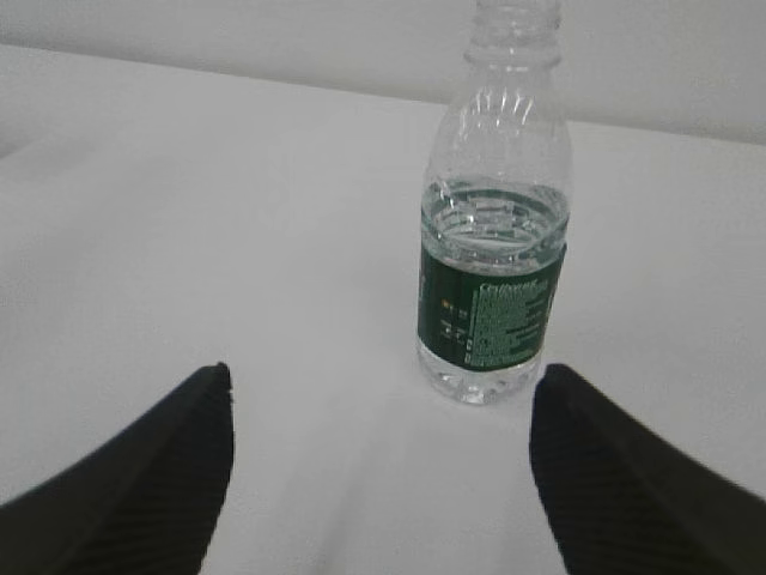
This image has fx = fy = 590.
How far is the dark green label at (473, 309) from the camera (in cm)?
25.6
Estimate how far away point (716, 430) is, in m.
0.267
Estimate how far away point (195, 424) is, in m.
0.097
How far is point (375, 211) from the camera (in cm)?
41.6
